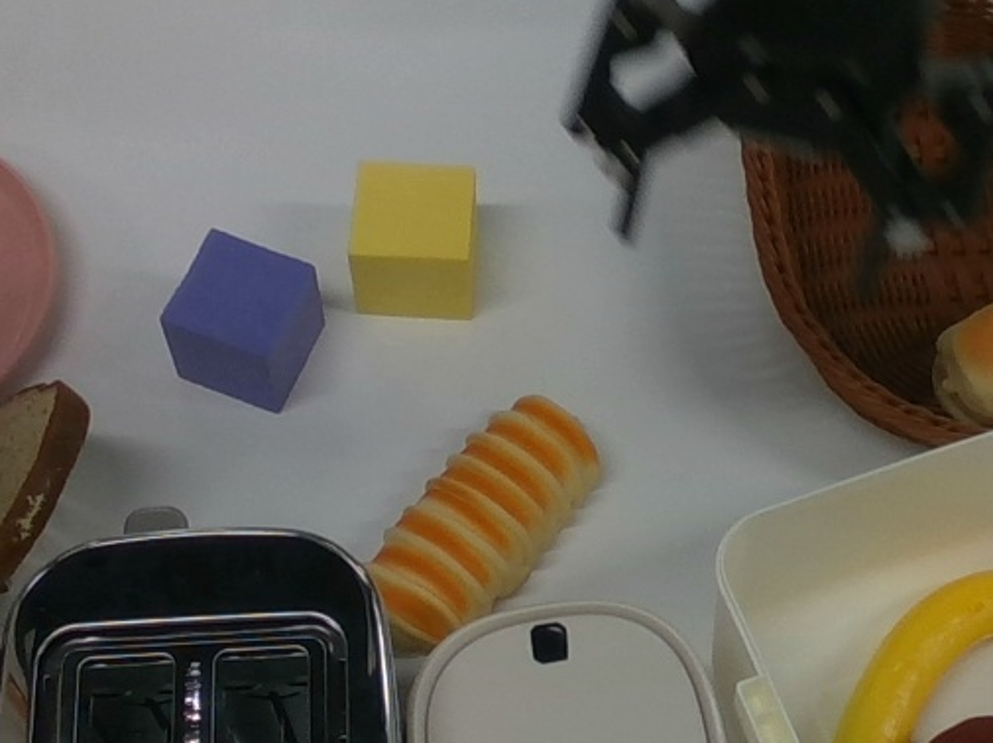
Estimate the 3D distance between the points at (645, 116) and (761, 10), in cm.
9.2
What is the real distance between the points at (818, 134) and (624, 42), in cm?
7.5
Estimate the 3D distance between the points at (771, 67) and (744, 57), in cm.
1.0
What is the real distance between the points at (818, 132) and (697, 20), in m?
0.059
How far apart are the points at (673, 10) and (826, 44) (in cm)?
6.6
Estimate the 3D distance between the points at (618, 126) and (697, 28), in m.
0.054
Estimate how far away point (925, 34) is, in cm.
57.1
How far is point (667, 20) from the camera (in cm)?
59.8
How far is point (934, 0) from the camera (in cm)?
56.0
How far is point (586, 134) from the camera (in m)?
0.629
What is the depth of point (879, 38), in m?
0.555
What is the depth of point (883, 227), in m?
0.638
